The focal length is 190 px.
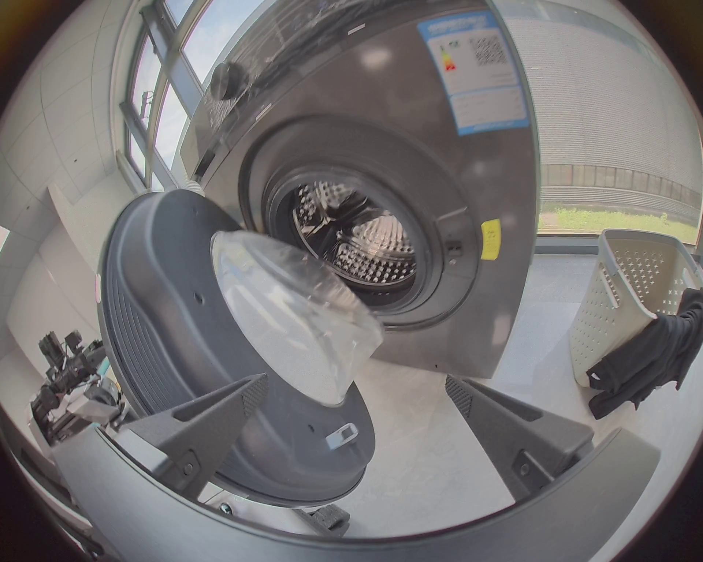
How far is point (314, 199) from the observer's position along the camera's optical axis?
24.31 inches

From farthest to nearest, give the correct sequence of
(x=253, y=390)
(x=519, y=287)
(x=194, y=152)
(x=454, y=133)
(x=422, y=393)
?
(x=422, y=393)
(x=194, y=152)
(x=519, y=287)
(x=454, y=133)
(x=253, y=390)

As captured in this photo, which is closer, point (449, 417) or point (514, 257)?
point (514, 257)

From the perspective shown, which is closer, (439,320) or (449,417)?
(439,320)

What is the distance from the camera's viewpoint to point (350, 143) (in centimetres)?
17.7

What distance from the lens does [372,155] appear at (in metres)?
0.179

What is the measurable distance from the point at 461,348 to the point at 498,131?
0.382m

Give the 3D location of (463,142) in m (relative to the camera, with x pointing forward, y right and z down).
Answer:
(0.130, 0.099, -0.122)

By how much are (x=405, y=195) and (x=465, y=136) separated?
88 millimetres

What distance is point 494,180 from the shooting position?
0.140m

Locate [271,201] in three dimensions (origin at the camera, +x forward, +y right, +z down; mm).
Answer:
(294, -136, -134)

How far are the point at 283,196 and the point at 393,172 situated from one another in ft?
0.579

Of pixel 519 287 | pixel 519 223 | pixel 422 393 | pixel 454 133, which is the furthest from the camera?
pixel 422 393

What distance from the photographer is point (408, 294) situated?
1.043 ft

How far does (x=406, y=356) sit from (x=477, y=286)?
32.6 centimetres

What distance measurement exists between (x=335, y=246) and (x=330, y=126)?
51.1 centimetres

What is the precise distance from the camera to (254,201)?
1.015 ft

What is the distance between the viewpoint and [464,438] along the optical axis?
1.166ft

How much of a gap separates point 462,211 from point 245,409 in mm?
239

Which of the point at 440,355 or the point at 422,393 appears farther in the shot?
the point at 422,393

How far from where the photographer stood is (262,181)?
0.268 m

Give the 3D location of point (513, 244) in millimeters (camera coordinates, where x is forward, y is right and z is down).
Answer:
(172, 180, -41)

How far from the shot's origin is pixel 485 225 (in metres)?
0.175
